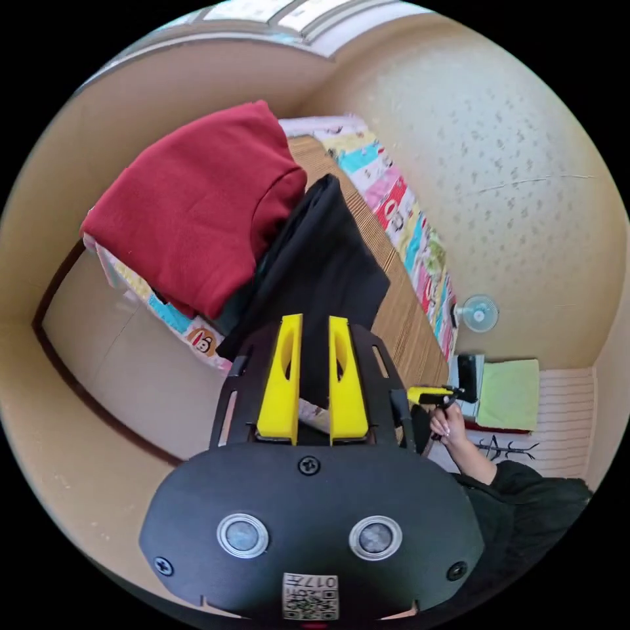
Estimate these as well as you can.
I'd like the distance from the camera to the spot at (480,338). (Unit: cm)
About 208.7 centimetres
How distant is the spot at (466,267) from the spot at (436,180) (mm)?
About 950 millimetres
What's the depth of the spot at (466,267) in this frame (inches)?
About 59.1 inches
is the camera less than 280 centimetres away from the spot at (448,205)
Yes
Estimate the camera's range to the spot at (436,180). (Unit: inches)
About 40.4 inches
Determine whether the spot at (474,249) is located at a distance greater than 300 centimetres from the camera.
No
